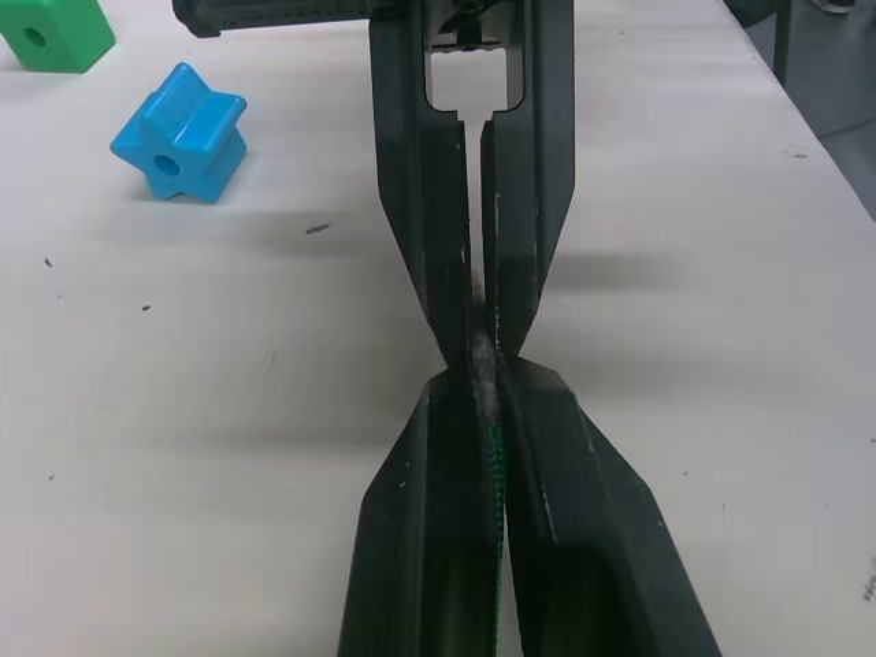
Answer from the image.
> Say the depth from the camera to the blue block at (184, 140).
0.152 m
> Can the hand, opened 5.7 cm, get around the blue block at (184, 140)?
yes
